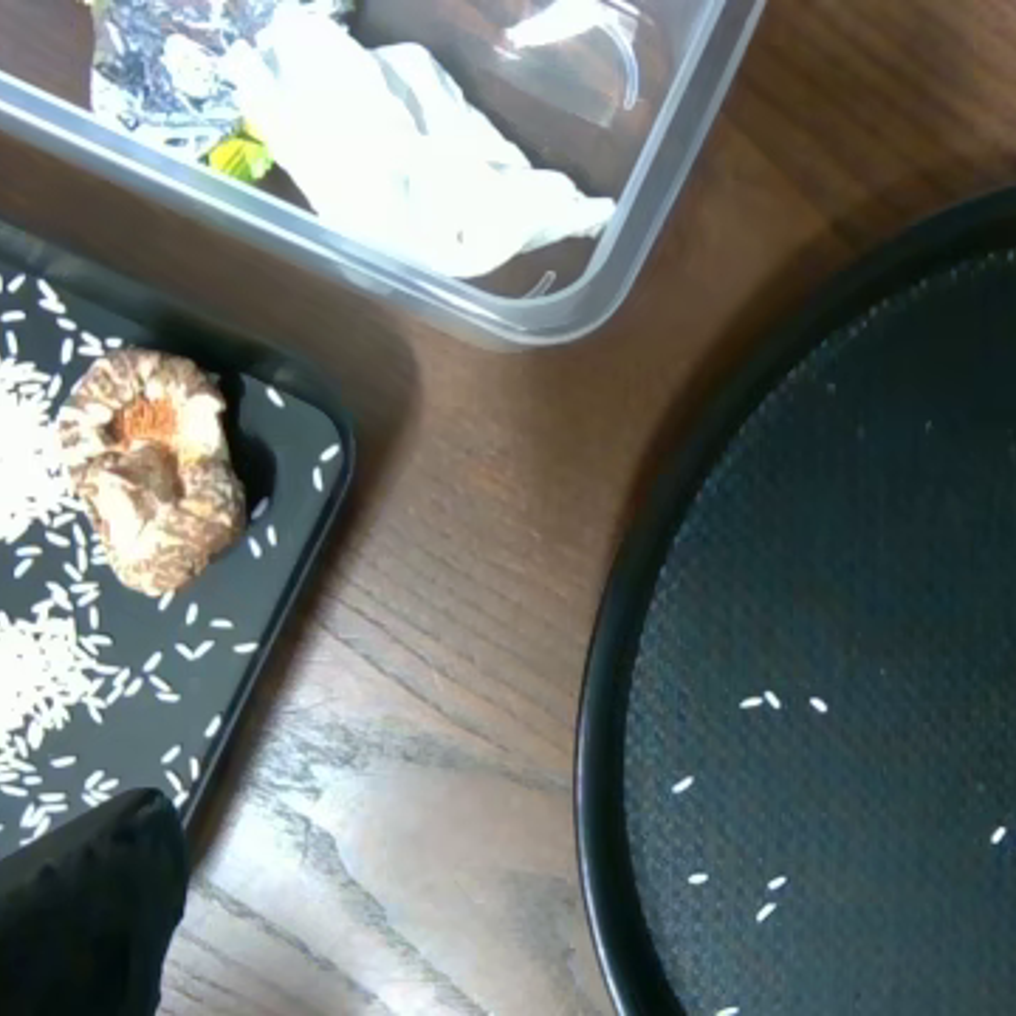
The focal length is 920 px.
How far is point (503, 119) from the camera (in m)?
0.27
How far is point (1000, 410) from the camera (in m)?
0.29
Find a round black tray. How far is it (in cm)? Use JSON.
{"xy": [946, 540], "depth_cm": 28.5}
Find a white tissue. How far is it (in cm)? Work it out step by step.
Position in the image: (416, 179)
Endpoints: (341, 229), (459, 85)
Apparent size = sqrt((459 - 341)**2 + (229 - 85)**2) = 186 px
Actual size ~ 5.2 cm
Depth = focal length * actual size / apparent size = 920 * 5.2 / 186 = 25.7 cm
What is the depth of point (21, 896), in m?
0.07
